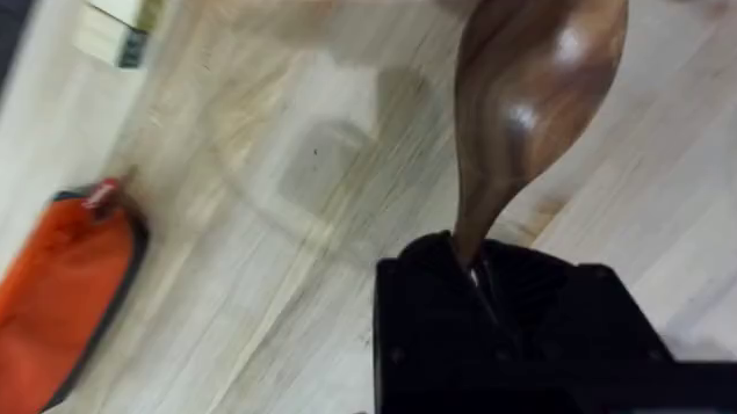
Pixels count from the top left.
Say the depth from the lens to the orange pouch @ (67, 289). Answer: The depth is 30.2 cm.
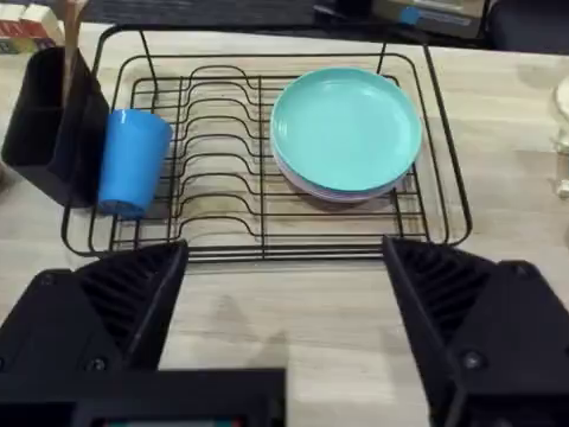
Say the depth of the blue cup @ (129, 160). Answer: The depth is 46.0 cm.
